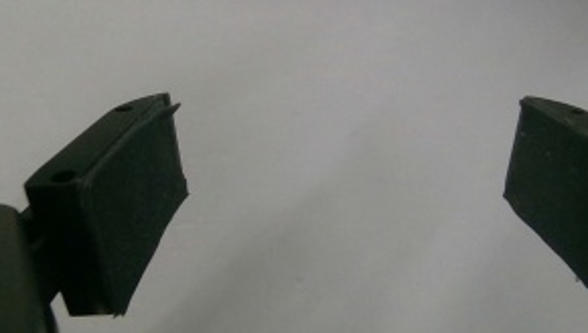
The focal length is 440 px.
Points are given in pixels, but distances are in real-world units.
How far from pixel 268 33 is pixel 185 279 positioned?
0.11 m

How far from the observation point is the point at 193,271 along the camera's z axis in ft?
0.47

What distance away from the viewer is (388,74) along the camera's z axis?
0.19m

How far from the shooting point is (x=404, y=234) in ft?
0.51

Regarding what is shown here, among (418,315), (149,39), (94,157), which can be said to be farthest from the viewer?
(149,39)

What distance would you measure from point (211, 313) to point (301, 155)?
0.06 m

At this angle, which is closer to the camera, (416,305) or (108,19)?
(416,305)

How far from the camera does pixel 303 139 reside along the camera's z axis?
6.63 inches

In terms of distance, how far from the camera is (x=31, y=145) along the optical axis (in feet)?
0.52

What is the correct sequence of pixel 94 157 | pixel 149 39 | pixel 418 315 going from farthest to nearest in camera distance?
pixel 149 39 > pixel 418 315 > pixel 94 157

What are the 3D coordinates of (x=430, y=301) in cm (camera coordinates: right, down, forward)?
(4.6, 4.5, 14.4)

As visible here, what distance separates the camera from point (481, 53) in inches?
7.75

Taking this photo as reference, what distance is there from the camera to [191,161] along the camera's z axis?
16.0cm

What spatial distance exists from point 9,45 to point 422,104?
0.17 m

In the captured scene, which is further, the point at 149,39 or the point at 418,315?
the point at 149,39

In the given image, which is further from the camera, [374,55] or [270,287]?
[374,55]

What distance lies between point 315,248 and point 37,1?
155mm

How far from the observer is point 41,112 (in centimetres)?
16.4

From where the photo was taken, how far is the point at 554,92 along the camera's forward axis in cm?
19.1

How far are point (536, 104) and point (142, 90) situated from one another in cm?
13.8

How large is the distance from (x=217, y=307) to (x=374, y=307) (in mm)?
50

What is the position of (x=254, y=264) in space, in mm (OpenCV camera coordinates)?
(-13, 32, 145)

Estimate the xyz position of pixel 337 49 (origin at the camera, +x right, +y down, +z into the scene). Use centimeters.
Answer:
(1.9, -5.1, 19.0)
